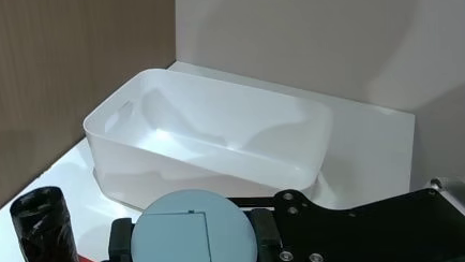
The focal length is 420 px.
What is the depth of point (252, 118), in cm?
64.3
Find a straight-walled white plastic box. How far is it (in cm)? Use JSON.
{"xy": [175, 130], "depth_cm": 71.2}
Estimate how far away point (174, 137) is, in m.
0.707
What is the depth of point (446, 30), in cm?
67.3
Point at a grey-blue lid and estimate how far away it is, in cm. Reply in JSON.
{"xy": [193, 245], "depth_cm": 17.1}
